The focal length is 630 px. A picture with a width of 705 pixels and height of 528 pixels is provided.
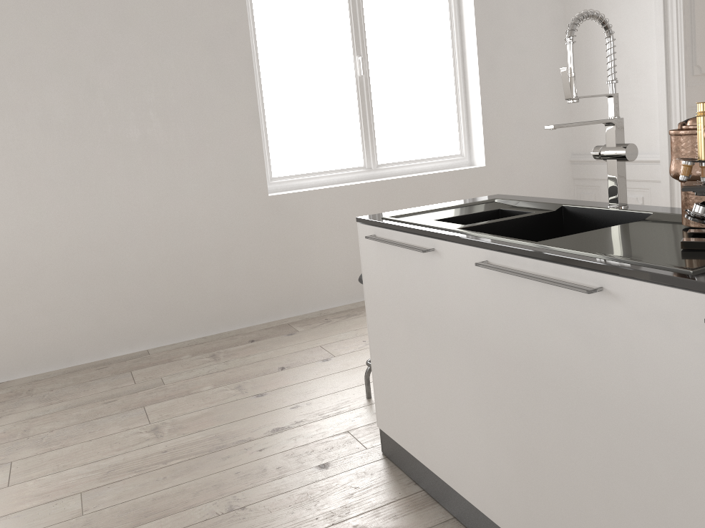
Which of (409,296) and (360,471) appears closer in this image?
(409,296)

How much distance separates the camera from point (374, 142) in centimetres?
458

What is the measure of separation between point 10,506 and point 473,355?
1.75 meters

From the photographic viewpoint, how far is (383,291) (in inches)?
84.3

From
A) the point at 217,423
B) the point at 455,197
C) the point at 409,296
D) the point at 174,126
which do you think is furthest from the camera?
the point at 455,197

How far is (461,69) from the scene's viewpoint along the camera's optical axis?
4778mm

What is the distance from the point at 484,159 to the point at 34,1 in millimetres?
3174

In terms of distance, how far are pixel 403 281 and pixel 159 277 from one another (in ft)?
7.61

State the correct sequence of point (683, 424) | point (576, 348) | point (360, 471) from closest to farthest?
point (683, 424)
point (576, 348)
point (360, 471)

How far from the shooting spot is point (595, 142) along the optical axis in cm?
493

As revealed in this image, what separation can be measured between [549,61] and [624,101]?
0.69 metres

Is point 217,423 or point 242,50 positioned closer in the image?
point 217,423

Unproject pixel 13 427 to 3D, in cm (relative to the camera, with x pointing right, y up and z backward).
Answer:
(-155, -74, -298)

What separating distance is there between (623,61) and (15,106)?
405 cm

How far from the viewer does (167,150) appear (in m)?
3.80

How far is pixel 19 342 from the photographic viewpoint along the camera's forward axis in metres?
3.63

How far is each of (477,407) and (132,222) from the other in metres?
2.70

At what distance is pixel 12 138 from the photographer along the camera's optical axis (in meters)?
3.44

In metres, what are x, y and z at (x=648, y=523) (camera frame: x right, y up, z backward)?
(0.57, -0.50, -1.27)

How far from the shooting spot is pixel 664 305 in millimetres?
1127

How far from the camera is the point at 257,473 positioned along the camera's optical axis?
2.36m

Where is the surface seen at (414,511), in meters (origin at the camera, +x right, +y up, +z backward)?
(0.19, -0.77, -2.04)

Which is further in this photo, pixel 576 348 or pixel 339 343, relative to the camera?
pixel 339 343
